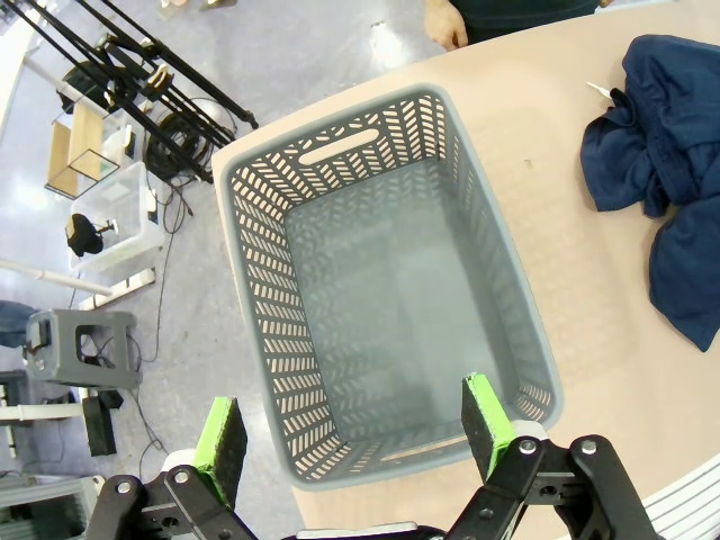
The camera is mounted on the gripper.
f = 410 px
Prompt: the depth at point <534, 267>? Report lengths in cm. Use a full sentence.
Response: The z-distance from the camera to point <534, 267> is 40.1 cm.

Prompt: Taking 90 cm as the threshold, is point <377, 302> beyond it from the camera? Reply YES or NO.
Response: NO

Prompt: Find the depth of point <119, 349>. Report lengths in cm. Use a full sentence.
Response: From the viewpoint of this photo, point <119, 349> is 147.9 cm away.

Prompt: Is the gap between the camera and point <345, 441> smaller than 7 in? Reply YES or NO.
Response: NO

